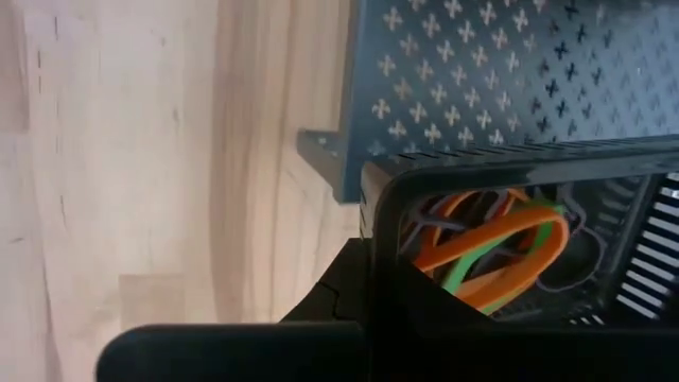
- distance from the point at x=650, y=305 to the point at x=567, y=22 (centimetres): 14.7
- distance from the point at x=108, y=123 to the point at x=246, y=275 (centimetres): 15.0
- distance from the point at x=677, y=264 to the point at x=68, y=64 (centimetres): 35.5
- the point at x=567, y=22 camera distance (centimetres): 14.0
